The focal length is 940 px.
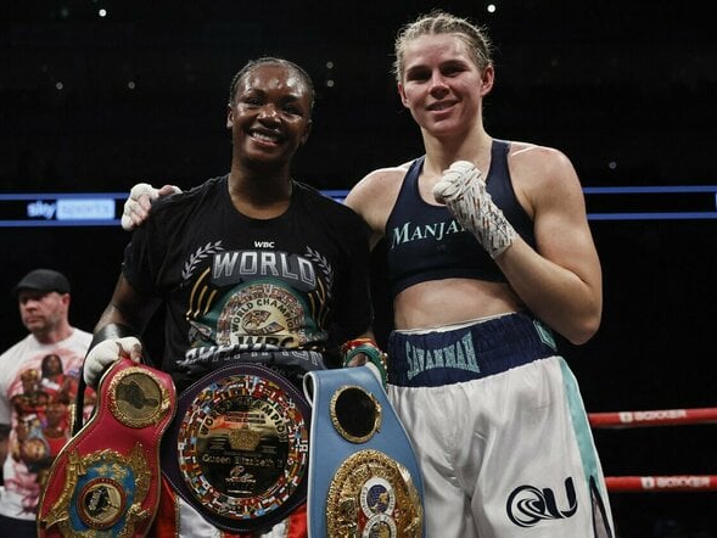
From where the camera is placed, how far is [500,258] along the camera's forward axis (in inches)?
61.3

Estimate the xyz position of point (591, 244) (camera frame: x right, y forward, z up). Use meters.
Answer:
(0.41, 1.66, 0.04)

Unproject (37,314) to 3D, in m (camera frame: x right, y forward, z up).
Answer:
(-1.20, 3.49, -0.17)

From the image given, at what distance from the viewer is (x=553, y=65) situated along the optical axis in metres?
6.17

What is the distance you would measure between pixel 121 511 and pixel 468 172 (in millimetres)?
753

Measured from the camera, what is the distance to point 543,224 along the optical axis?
1669 mm

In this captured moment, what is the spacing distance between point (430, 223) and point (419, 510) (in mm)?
516

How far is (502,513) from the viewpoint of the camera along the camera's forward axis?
5.09 ft

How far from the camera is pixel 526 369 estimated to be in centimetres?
162

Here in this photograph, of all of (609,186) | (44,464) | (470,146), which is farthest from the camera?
(609,186)

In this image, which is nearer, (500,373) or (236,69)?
(500,373)

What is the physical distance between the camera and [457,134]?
5.83 feet

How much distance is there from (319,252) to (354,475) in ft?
1.26

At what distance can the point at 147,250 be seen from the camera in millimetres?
1604

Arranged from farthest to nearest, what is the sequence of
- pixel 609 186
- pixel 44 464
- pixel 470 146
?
pixel 609 186
pixel 44 464
pixel 470 146

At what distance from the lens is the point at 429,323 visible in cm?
169

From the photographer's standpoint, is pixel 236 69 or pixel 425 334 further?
pixel 236 69

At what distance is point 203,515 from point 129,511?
0.12m

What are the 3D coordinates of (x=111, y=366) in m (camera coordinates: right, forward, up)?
(-0.38, 1.46, -0.15)

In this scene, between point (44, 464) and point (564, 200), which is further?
point (44, 464)

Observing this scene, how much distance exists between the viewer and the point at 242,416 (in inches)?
58.4

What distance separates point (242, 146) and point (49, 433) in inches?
81.9

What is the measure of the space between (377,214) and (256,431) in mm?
531
